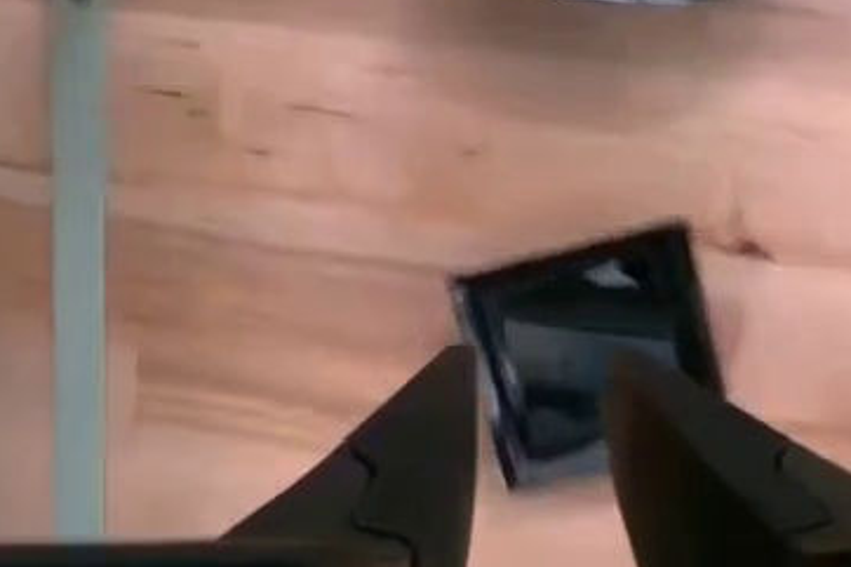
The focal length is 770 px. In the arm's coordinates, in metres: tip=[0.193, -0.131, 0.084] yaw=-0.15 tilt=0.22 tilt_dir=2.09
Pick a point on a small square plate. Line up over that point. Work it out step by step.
Small square plate: at (593, 349)
Where the gripper would land: (568, 247)
Error right in the image ~ 0.008 m
Error up in the image ~ -0.027 m
Image right, in the arm's axes = (cos(yaw), sin(yaw)) = (cos(-0.15), sin(-0.15)) = (0.989, -0.149)
Image up, in the arm's axes = (-sin(yaw), cos(yaw)) = (0.149, 0.989)
Move = error right * image right + error up * image up = 0.008 * (0.989, -0.149) + (-0.027) * (0.149, 0.989) = (0.004, -0.028) m
New position = tip + move = (0.193, -0.131) + (0.004, -0.028) = (0.197, -0.159) m
Distance to move = sqrt(0.004**2 + (-0.028)**2) = 0.028 m
Lined up before the move (within 0.02 m)? 0.028 >= 0.02, so no
